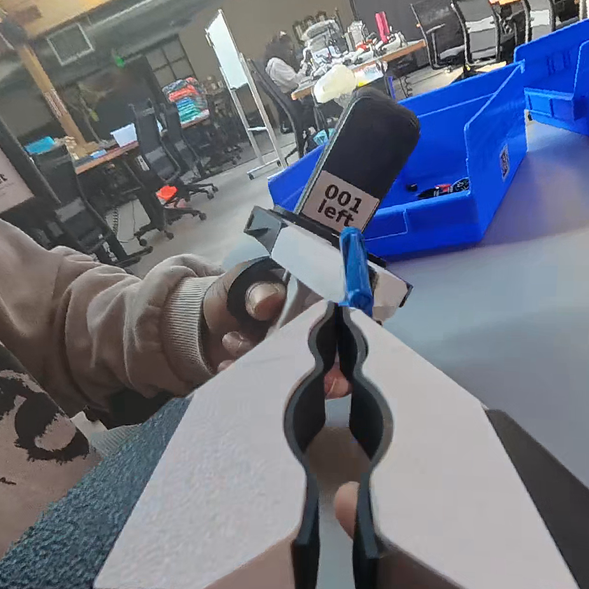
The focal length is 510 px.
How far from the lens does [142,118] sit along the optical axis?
15.687ft

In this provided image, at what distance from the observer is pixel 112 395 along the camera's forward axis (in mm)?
432

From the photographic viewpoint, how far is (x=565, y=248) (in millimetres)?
392

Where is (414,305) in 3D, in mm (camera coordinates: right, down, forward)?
(100, 13, 409)

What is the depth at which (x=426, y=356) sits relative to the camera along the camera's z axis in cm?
33.5

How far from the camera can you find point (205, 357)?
1.130 ft

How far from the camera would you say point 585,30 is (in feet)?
2.404

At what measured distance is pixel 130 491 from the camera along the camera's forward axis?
3.03 inches

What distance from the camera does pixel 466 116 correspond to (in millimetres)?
675

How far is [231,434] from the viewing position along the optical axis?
0.087m
